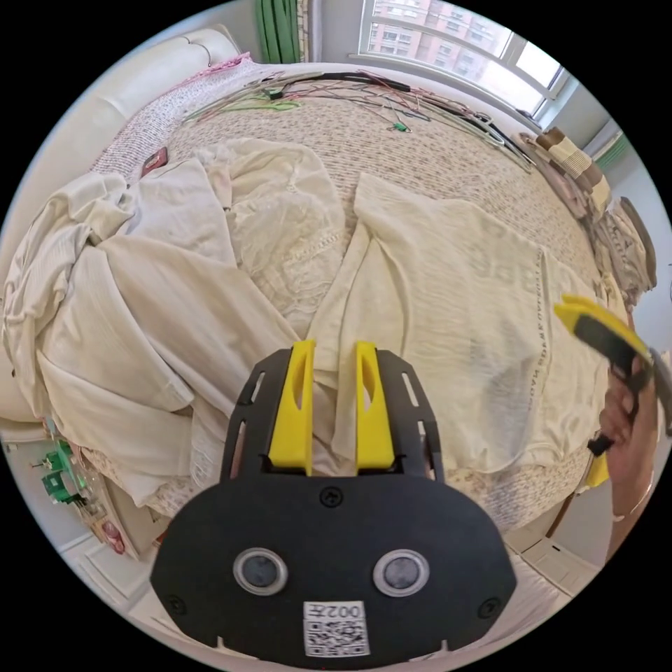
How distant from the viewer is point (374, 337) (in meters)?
0.162

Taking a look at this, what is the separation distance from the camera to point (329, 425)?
0.151 meters

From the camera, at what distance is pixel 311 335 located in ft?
0.517
